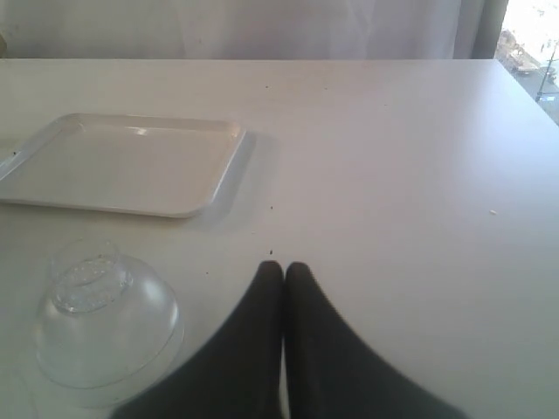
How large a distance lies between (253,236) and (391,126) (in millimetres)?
239

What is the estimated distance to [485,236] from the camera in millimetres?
352

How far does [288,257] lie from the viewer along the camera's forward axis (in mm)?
340

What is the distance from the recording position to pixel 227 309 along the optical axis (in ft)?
0.992

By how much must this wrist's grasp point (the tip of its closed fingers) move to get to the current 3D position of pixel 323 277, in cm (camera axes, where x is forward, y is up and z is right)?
(20.2, -3.1, 3.2)

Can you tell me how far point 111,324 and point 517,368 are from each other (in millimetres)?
240

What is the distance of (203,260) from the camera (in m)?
0.341

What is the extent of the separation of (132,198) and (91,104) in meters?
0.241

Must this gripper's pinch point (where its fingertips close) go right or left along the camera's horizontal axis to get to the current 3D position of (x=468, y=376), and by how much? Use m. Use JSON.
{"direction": "right", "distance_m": 0.111}

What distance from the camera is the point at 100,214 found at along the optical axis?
39.2 cm

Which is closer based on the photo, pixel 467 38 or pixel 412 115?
pixel 412 115

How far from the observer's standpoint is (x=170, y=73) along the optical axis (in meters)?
0.661

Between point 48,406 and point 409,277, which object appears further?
point 409,277

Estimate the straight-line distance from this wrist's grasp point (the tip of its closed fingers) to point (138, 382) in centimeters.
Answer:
17.6

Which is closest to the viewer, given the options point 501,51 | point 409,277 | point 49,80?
point 409,277

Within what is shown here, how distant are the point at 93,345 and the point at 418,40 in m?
0.627

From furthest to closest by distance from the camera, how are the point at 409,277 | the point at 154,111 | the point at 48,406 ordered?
1. the point at 154,111
2. the point at 409,277
3. the point at 48,406

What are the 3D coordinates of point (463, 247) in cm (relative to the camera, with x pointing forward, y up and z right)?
(34.2, -4.5, 14.6)

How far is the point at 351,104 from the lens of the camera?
0.556 meters

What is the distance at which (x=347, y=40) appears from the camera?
2.245 feet

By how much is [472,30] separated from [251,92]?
1.198 feet

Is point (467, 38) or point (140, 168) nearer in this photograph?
point (140, 168)

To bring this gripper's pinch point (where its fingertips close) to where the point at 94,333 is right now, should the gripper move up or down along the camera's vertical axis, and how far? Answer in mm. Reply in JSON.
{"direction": "down", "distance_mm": 46}

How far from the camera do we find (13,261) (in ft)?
1.141

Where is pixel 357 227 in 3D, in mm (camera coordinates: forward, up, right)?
(365, -31, 67)

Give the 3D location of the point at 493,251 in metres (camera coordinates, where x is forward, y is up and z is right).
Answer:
(0.338, -0.048, 0.168)

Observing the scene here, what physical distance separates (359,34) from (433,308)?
1.644 feet
